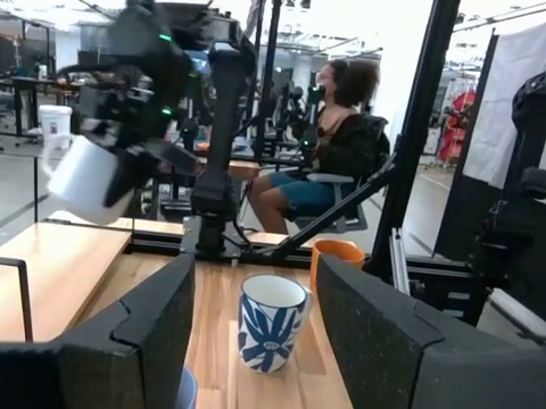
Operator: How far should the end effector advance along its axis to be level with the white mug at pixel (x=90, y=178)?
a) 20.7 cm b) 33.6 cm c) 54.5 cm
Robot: b)
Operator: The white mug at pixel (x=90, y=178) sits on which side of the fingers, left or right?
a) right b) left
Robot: b)
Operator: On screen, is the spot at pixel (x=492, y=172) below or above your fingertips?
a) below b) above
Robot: b)
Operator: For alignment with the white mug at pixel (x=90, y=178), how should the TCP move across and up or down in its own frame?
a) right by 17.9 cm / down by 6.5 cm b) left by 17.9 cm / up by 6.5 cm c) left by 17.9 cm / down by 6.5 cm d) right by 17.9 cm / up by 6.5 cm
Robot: c)
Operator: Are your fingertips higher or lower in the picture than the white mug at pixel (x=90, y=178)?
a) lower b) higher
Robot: a)
